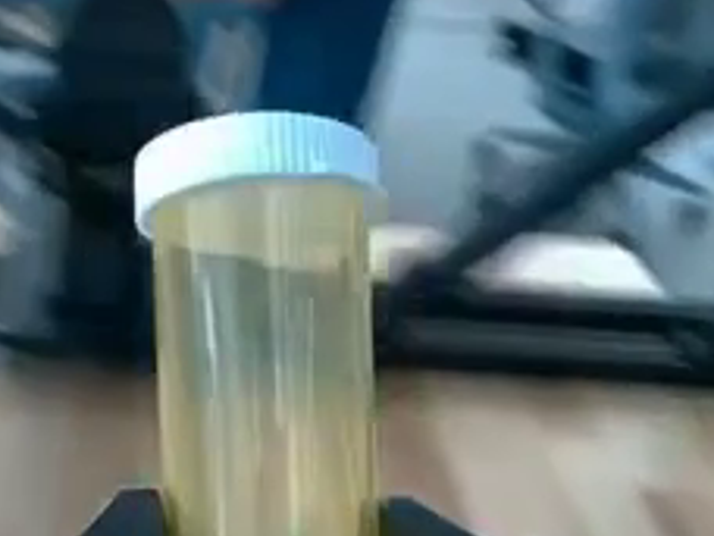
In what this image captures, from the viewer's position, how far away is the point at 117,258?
50.0 centimetres

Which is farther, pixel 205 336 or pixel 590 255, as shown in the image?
pixel 590 255

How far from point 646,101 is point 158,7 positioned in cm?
23.3

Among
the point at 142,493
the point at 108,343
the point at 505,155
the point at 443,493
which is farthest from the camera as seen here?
the point at 505,155

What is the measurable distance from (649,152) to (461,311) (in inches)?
5.18

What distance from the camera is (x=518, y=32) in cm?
286.5

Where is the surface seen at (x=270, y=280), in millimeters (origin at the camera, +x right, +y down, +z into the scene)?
(-9, 1, 103)

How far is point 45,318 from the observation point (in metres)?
0.496

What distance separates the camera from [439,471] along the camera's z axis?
1.569 feet

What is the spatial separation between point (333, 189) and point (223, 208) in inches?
0.46

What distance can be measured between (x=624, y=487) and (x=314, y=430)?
1.385 feet

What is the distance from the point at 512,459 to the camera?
49.8cm

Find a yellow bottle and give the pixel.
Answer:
(267,437)

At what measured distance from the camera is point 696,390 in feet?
1.914

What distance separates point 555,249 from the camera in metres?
0.705

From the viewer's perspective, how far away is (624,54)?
266.4 centimetres

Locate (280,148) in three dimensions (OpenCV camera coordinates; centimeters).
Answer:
(-0.8, -1.2, 10.6)

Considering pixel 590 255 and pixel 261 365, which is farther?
pixel 590 255
